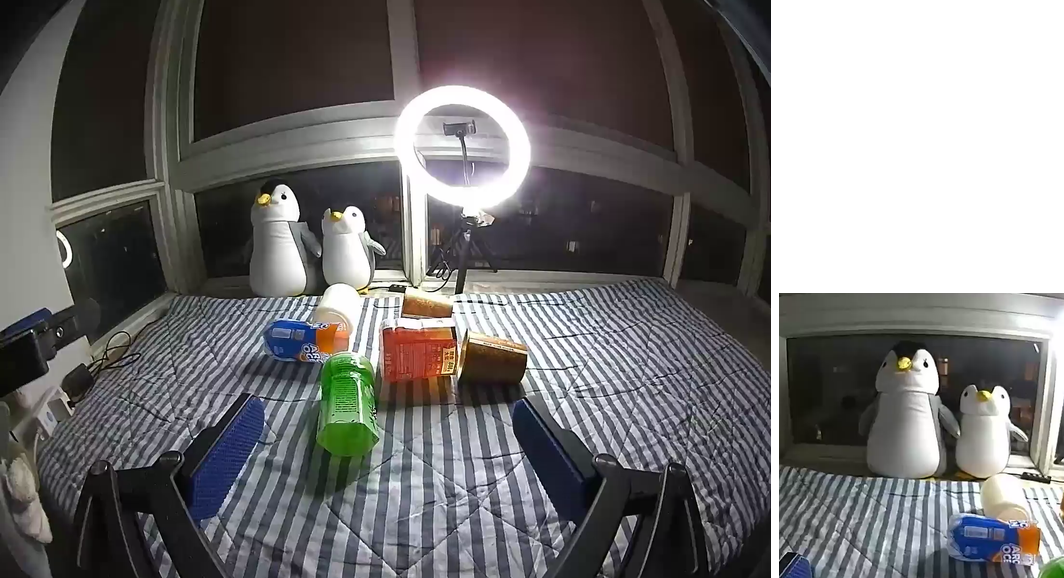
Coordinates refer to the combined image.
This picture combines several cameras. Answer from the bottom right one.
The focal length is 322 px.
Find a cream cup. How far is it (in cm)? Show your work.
Location: (1003, 497)
Edge pixels: (980, 497), (1025, 497)
Span in the image = 1025 - 980 = 45 px
Actual span ≈ 7.5 cm
Depth = focal length * actual span / span in the image = 322 * 7.5 / 45 = 53.7 cm
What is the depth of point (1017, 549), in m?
0.416
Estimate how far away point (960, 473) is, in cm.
73.9
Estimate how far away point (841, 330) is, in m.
0.686
